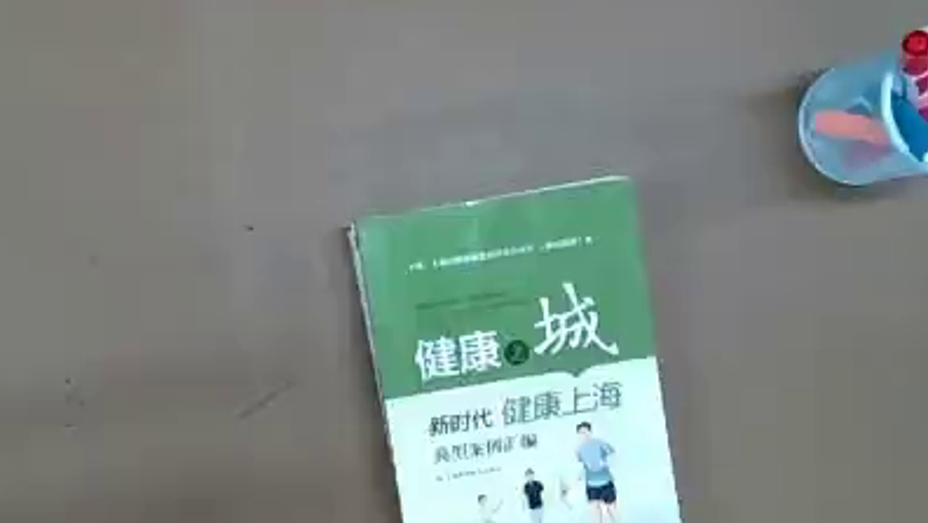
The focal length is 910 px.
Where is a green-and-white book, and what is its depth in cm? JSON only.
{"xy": [523, 383], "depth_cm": 56.3}
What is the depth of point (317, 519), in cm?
60.1
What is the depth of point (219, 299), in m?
0.598
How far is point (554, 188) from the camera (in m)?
0.557
